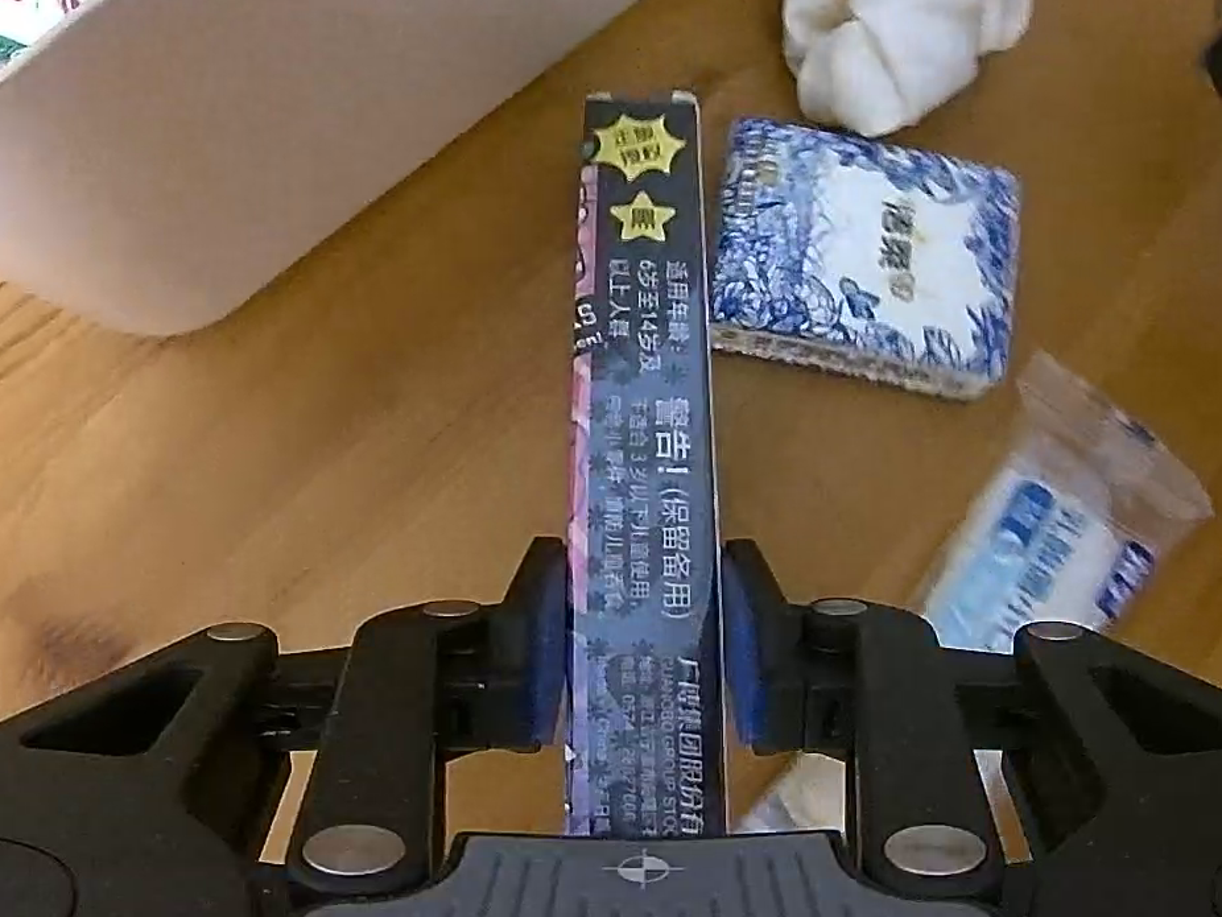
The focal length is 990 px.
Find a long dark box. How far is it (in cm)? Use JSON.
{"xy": [645, 633], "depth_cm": 13.7}
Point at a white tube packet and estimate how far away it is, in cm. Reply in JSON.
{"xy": [1085, 503], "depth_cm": 19.8}
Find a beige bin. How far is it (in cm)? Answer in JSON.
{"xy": [353, 9], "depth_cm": 14.3}
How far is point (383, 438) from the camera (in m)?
0.209
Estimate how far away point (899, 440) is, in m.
0.212
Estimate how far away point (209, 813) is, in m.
0.069
